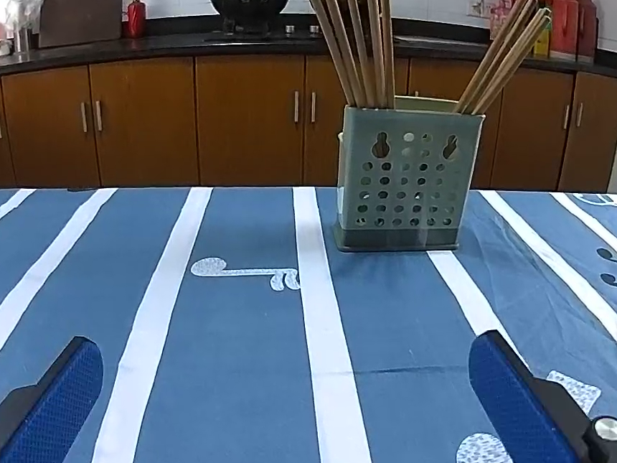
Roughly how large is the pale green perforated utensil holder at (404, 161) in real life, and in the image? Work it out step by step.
Actual size ≈ 15.5 cm
Edges: (405, 249), (413, 97)
Size in the image = √((413 − 405)² + (249 − 97)²) = 152 px
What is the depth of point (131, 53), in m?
1.385
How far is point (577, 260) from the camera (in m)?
0.413
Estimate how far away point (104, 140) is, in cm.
149.3
